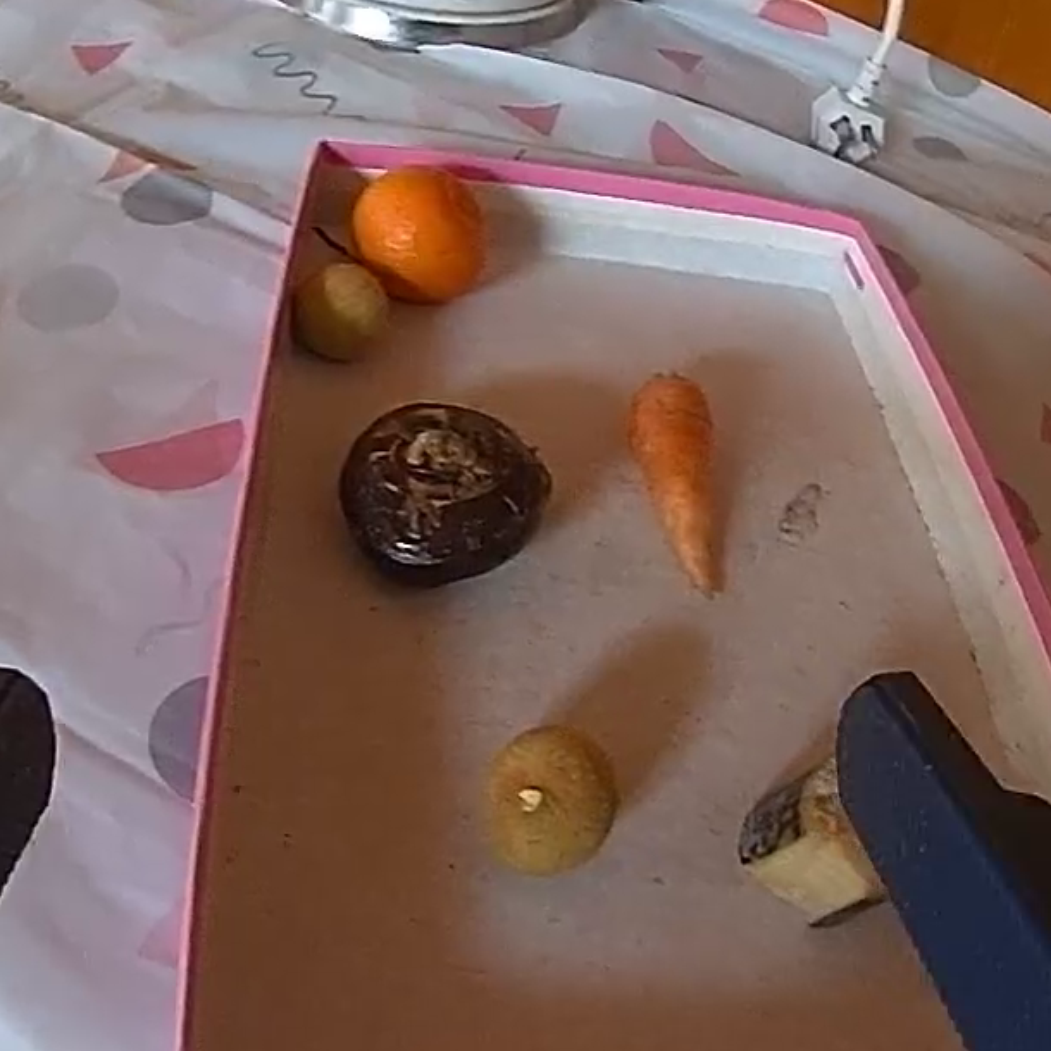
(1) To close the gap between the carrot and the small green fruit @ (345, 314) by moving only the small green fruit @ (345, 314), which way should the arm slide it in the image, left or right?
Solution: right
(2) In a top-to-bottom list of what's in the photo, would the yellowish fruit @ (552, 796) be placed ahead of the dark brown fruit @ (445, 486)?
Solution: no
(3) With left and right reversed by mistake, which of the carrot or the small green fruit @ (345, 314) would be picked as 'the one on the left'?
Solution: the carrot
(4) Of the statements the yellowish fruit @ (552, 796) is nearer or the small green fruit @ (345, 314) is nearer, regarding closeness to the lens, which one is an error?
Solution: the small green fruit is nearer
